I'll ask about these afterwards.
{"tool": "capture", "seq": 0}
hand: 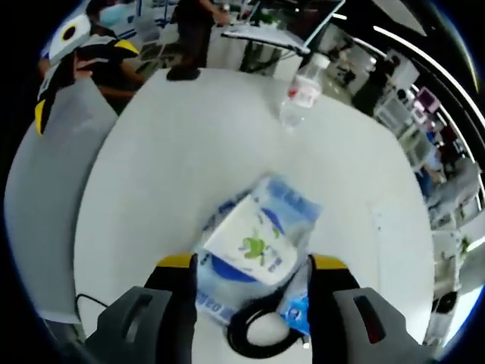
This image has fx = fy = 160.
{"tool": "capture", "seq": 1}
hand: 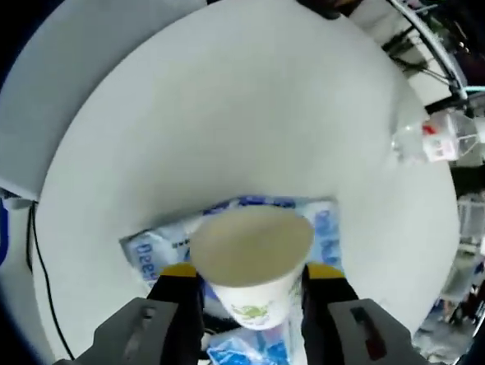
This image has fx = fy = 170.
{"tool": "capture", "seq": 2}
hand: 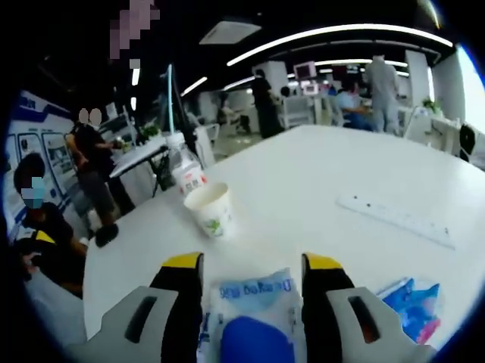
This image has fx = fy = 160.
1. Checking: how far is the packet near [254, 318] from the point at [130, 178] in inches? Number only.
71.9
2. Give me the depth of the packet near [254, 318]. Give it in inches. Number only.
5.1
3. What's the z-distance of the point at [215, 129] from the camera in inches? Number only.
100.1
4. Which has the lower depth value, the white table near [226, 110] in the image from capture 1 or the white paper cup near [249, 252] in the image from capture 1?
white paper cup
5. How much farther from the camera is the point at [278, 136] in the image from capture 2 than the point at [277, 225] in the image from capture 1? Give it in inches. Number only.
26.1
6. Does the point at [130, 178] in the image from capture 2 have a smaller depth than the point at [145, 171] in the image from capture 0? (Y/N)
N
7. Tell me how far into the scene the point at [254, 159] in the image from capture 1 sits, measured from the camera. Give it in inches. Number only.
6.5
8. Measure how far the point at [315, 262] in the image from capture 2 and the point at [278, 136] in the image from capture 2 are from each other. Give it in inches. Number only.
28.8
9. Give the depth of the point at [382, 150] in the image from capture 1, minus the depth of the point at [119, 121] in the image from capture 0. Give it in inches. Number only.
-2.0
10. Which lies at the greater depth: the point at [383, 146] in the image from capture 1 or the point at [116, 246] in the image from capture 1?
point at [383, 146] in the image from capture 1
